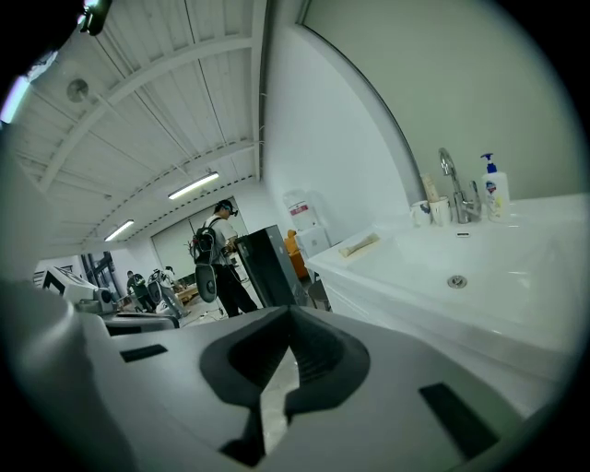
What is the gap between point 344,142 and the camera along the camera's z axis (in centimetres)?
75.3

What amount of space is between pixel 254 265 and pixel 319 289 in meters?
0.599

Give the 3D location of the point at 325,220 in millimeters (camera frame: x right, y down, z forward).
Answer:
(335, -173, 1451)

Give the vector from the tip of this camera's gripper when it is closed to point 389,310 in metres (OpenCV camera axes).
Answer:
(0.206, 0.100, 0.133)

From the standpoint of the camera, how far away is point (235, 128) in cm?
202.0

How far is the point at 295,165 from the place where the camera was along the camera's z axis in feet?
5.240

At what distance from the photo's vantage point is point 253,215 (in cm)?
416.2

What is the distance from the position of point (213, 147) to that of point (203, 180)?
71.0 centimetres

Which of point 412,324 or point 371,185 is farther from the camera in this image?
point 371,185

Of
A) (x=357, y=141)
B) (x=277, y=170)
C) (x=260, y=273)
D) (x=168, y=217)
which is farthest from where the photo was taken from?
(x=168, y=217)

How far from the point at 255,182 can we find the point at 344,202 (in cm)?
376.2

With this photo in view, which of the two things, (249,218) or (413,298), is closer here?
(413,298)

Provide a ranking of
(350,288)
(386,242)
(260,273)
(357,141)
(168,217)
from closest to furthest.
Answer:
(350,288) < (386,242) < (357,141) < (260,273) < (168,217)

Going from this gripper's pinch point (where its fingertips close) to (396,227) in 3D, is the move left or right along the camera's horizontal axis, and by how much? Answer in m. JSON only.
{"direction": "right", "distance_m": 0.509}

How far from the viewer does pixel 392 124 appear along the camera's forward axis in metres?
0.524

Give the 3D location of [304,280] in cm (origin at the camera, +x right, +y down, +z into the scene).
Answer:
(16.0, 67.7, 210.0)

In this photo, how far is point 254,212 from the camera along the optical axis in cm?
416.3

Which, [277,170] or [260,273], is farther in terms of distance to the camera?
[277,170]

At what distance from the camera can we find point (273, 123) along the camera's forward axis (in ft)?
5.327

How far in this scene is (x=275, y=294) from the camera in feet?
4.227

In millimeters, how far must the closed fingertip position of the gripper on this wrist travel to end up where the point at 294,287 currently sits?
1534

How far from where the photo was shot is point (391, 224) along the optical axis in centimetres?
64.1

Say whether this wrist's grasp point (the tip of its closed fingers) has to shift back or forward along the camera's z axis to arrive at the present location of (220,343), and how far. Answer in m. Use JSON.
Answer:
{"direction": "back", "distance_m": 0.051}

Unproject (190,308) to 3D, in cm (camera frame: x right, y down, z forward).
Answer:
(-265.2, 182.1, 284.2)

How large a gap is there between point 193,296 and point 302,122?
202.54 inches

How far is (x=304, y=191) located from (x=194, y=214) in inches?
156.56

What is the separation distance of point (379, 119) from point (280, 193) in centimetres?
238.4
